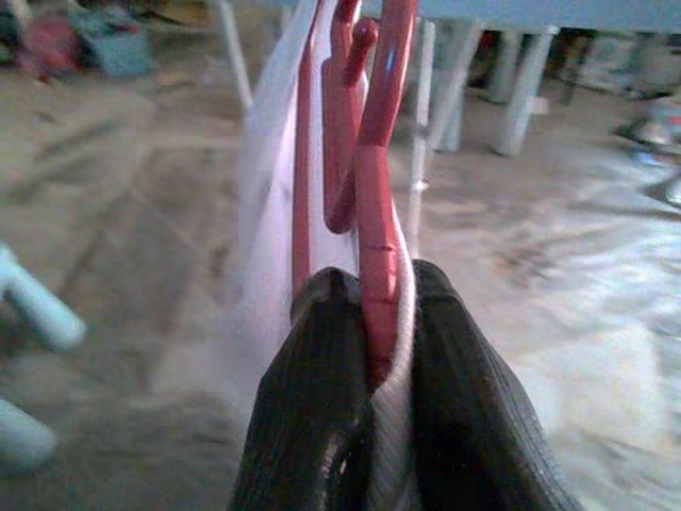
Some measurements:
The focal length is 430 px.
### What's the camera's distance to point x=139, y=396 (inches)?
It's 32.9 inches away.

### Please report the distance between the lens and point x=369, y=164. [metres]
Maybe 0.082 metres.

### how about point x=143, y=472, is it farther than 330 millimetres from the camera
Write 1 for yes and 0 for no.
1

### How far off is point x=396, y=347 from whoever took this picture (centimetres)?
Close to 6.4 centimetres.

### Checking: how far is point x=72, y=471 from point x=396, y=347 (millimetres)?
My estimate is 953 millimetres.

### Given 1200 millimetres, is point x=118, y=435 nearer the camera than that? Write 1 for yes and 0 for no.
1

